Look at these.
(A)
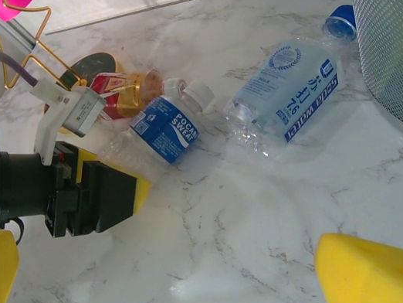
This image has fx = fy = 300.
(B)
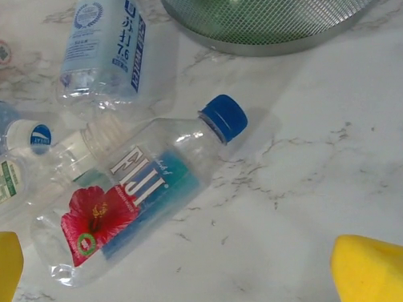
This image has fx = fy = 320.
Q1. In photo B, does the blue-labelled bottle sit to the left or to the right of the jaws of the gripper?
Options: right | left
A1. left

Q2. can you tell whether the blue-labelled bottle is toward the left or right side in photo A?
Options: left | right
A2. right

